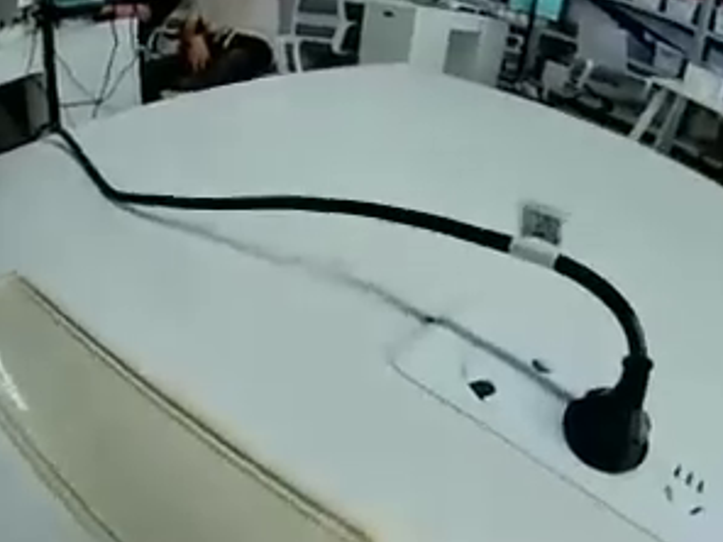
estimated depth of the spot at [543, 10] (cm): 305.3
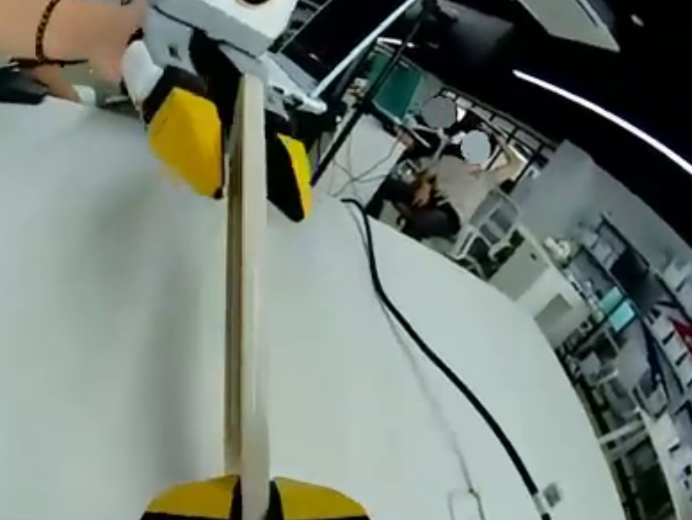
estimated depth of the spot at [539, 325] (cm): 317.3
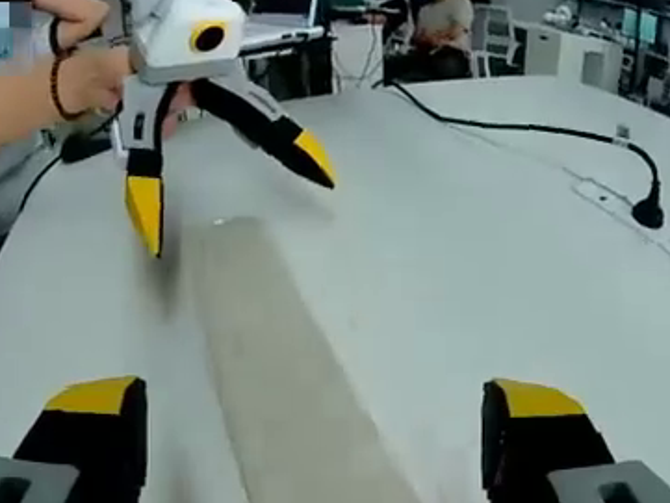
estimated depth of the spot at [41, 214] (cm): 34.6
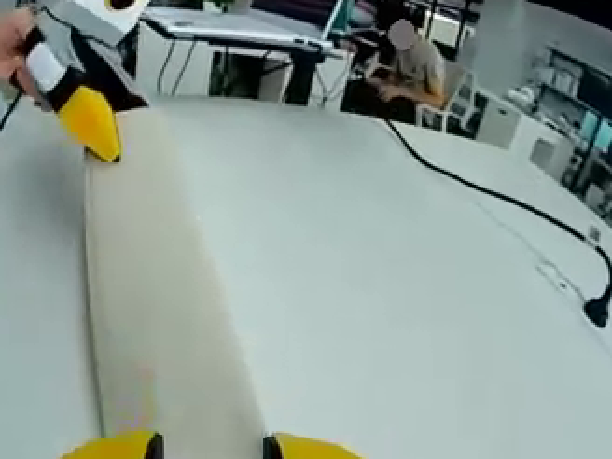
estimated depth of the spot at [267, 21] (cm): 70.4
